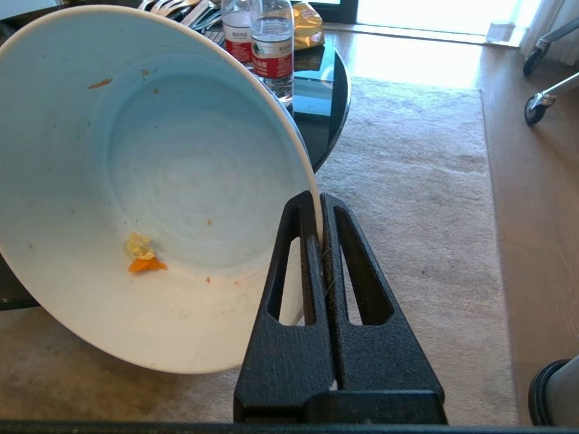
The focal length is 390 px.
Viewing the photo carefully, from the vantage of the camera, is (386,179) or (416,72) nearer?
(386,179)

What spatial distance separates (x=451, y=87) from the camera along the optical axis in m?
1.487

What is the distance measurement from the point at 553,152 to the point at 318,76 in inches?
36.76

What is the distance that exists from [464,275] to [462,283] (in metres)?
0.025

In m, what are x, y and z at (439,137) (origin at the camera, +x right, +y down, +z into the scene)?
(0.494, -0.263, 1.286)

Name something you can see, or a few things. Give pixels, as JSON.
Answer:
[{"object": "dish", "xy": [139, 151]}, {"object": "scraps", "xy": [142, 256]}]

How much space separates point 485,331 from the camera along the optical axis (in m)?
0.843

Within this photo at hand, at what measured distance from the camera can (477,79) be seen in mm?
1515

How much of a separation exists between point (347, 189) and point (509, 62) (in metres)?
1.023

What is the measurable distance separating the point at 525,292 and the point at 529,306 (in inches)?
1.46

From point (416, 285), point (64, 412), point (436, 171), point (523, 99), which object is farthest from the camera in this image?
point (523, 99)

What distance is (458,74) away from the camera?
154.6 centimetres

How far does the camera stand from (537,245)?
999 mm

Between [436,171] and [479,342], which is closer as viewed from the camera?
[479,342]

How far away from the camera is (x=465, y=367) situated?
0.791 meters

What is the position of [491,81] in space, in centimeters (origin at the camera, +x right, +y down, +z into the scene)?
(78.3, -52.8, 151.2)

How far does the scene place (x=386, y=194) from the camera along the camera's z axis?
1.140m

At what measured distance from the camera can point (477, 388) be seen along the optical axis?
764 millimetres
